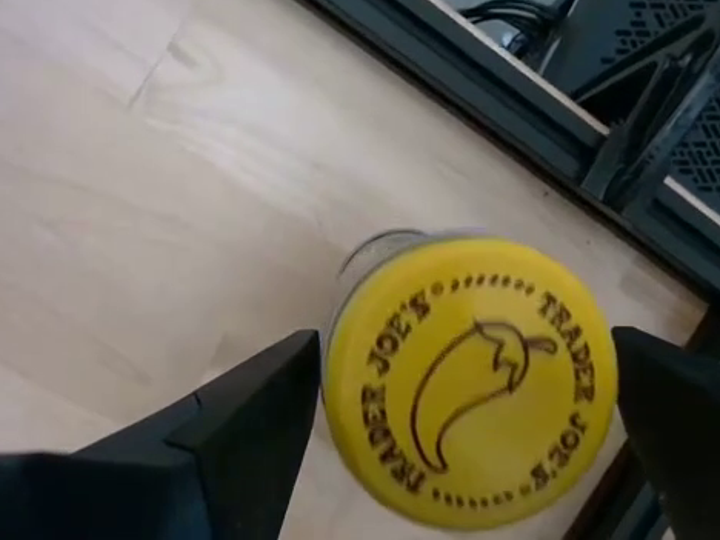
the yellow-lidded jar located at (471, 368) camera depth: 79mm
